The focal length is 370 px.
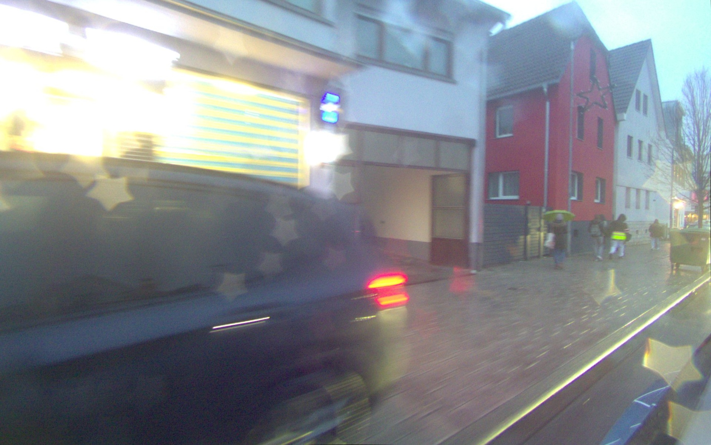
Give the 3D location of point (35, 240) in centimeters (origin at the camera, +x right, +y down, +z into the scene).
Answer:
(-109, 7, 127)

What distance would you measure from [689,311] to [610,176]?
30.0ft

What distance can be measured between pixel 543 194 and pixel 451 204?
20.7 feet

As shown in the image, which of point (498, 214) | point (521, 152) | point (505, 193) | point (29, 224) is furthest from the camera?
point (505, 193)

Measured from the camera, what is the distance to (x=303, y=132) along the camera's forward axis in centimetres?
667

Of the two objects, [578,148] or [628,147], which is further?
[628,147]

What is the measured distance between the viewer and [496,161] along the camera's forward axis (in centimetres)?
1629

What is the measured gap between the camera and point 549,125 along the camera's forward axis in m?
14.3

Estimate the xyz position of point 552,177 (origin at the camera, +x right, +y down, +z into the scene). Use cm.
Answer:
(785, -154, 1431)

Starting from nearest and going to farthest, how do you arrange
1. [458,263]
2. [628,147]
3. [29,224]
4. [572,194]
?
[29,224] → [458,263] → [572,194] → [628,147]

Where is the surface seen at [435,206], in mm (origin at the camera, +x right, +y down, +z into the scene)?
(2520, -341, 10933)

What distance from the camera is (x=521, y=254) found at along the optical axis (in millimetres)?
12433

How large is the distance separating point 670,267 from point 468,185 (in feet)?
25.0

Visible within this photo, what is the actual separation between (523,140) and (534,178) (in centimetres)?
161

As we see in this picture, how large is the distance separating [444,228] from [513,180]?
726 cm

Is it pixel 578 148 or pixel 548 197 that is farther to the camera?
pixel 578 148

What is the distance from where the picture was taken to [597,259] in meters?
14.1

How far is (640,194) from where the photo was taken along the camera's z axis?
22930 millimetres

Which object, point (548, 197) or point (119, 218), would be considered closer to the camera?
point (119, 218)

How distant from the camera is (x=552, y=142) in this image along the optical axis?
14328 millimetres

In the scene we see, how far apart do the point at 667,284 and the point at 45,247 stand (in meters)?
11.5

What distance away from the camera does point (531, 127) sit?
14965 millimetres

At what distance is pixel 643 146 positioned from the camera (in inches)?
901
